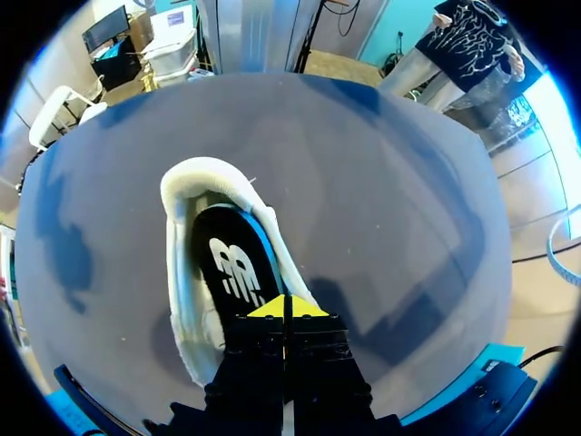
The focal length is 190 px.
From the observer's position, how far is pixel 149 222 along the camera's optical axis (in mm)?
179

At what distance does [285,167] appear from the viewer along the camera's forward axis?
0.217 meters

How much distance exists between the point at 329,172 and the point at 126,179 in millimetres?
269

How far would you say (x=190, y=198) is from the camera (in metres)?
0.092

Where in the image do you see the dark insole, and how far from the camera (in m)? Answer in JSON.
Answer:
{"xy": [232, 264], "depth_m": 0.112}

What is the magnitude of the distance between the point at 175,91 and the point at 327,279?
36.5cm

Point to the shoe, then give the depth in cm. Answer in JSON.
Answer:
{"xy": [195, 182], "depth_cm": 8.5}

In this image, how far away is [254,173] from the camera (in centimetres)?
21.0

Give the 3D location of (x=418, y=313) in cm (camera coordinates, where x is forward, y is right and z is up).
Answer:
(20.0, 18.1, -12.8)

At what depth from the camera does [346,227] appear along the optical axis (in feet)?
0.693

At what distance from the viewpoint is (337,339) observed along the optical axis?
68 mm

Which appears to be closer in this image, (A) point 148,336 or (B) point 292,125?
(A) point 148,336

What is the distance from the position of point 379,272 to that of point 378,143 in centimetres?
18.4

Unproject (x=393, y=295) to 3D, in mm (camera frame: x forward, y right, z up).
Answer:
(201, 130, -91)

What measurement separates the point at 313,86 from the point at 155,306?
38.4 centimetres

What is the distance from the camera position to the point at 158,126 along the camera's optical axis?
0.206m

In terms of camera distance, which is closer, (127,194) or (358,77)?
(127,194)

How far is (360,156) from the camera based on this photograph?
238 millimetres

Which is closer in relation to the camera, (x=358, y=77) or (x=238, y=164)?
(x=238, y=164)
